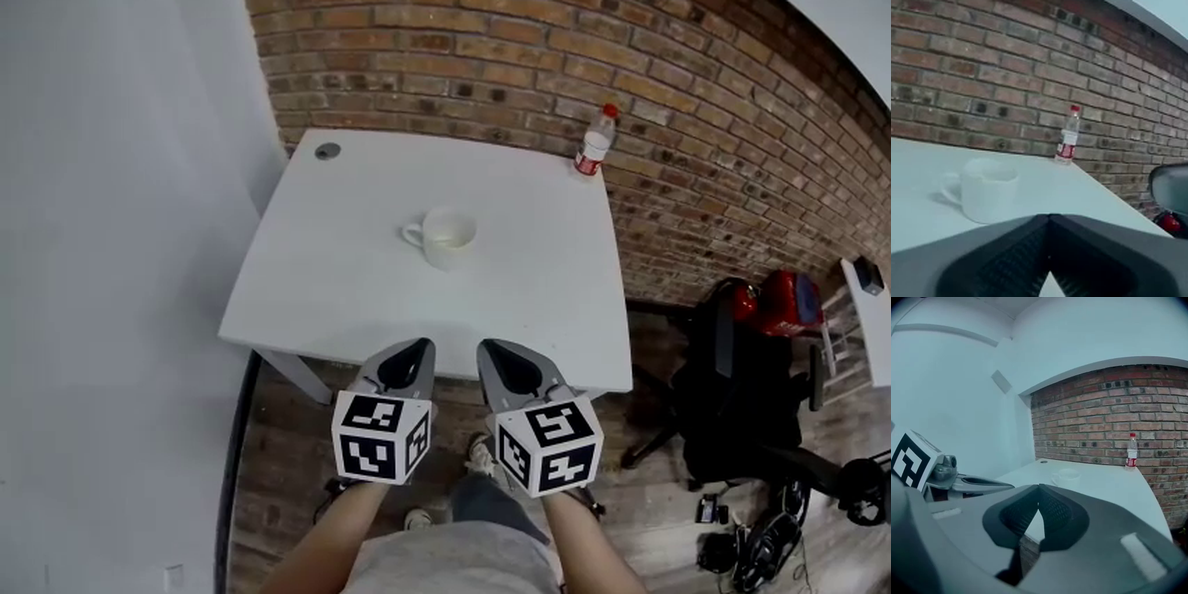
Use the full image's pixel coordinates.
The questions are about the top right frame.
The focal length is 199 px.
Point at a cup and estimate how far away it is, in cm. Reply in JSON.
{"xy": [989, 187], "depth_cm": 30.5}
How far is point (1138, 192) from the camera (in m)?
1.05
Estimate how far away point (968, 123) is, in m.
0.65
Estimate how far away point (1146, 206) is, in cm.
110.8
